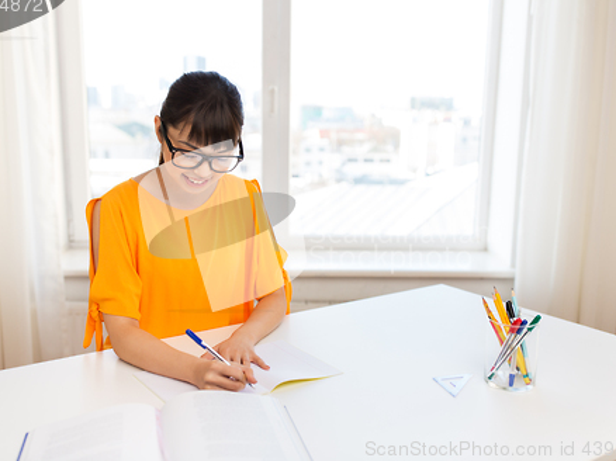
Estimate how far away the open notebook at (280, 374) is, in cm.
99.1
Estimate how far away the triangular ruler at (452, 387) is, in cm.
96.4
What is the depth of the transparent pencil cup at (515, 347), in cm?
95.9
